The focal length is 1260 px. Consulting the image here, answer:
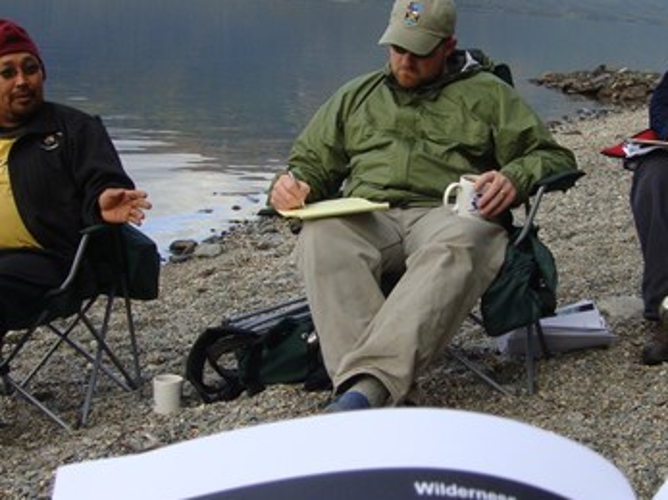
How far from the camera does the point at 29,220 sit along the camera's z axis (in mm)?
4573

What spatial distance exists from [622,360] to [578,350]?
26cm

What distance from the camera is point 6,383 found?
483 cm

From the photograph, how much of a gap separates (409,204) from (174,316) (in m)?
3.29

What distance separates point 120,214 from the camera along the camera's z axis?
442cm

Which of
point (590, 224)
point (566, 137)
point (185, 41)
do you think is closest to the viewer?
point (590, 224)

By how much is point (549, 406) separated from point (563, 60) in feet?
160

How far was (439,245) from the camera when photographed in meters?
3.86

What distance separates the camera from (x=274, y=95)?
2966 cm

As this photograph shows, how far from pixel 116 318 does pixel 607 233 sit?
311 cm

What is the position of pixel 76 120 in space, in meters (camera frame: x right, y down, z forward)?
(-0.96, -0.48, 4.78)

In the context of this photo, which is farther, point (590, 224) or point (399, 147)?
point (590, 224)

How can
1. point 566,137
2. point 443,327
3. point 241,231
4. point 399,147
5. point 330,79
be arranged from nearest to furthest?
point 443,327
point 399,147
point 241,231
point 566,137
point 330,79

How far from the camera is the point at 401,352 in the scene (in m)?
3.58

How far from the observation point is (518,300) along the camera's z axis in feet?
13.2

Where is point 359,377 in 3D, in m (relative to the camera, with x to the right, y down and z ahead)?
(0.07, 0.36, 3.58)

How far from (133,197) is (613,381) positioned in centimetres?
177

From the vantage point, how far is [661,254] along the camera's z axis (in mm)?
3973

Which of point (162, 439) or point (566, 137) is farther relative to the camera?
point (566, 137)

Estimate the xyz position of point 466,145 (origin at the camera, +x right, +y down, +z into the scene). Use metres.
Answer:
(0.47, -0.37, 4.40)

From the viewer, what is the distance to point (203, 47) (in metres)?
48.8

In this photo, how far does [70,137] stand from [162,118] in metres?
18.9

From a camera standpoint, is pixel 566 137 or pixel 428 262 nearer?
pixel 428 262
